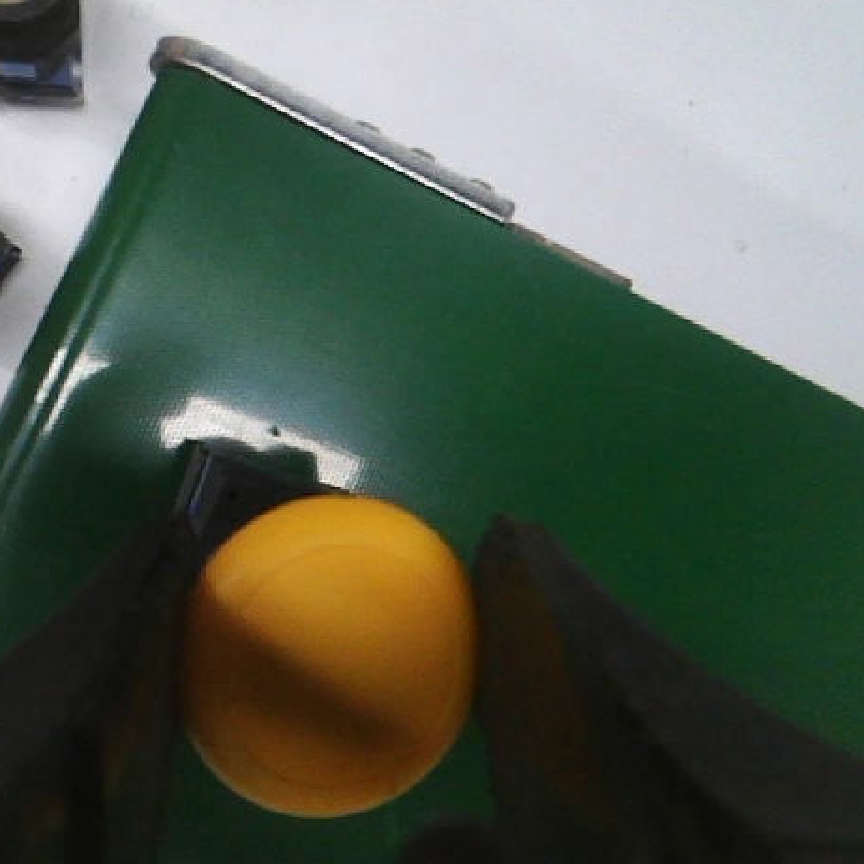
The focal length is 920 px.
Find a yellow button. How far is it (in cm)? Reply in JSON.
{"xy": [330, 611], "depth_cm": 11.3}
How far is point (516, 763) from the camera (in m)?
0.11
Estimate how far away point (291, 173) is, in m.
0.19
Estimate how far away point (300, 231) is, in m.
0.19
